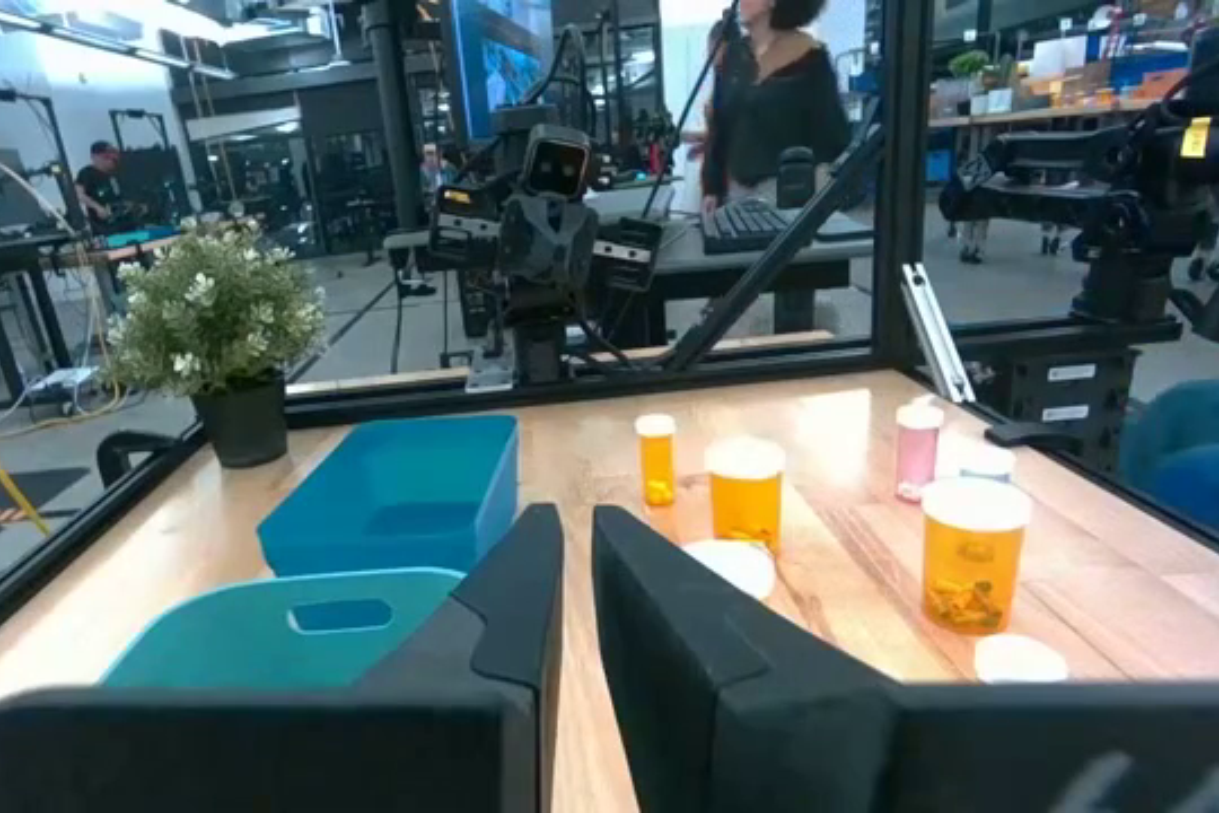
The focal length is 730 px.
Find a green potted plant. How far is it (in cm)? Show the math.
Position in the image: (222, 324)
Endpoints: (176, 393), (288, 251)
Size in pixels = √((288 − 176)² + (393 − 251)²) = 181 px
Physical size ≈ 15.8 cm
Distance = focal length × physical size / size in pixels = 730 × 15.8 / 181 = 63.7 cm
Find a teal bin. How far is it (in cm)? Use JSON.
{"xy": [238, 640], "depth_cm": 32.4}
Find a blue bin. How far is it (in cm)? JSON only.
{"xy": [402, 504], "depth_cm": 56.6}
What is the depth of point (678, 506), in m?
0.517
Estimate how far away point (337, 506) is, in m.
0.496
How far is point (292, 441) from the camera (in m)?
0.740
